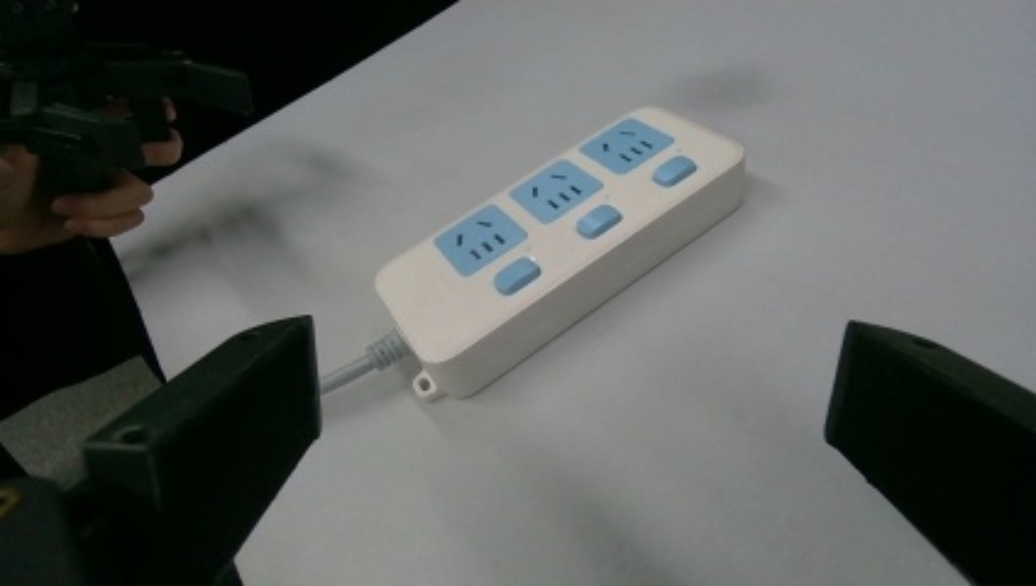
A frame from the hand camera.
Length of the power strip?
0.163 meters

